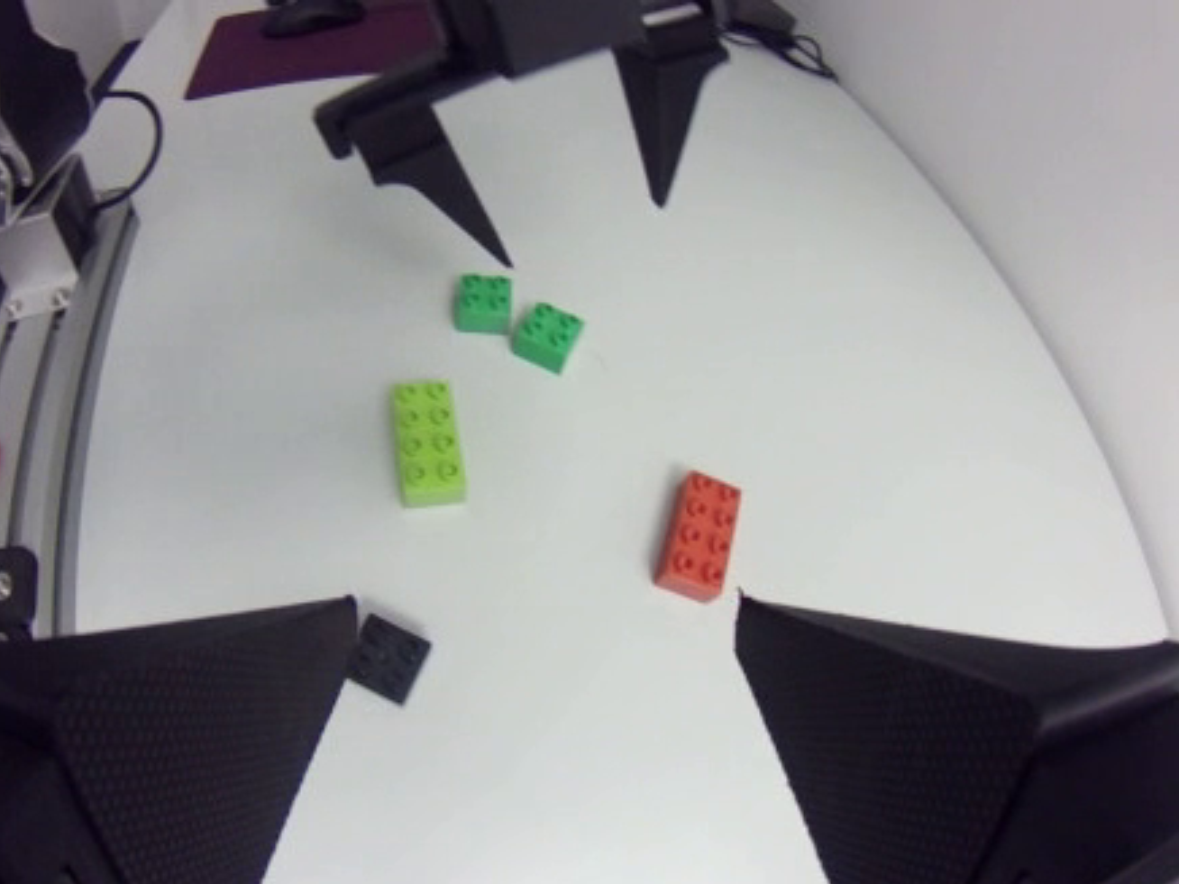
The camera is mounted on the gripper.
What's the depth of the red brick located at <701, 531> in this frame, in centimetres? The depth is 30.8 centimetres.
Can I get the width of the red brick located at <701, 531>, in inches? 1.4 inches or so.
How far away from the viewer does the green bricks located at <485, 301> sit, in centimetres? It's roughly 35.7 centimetres from the lens.
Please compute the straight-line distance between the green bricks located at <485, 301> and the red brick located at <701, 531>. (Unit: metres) Close to 0.182 metres.
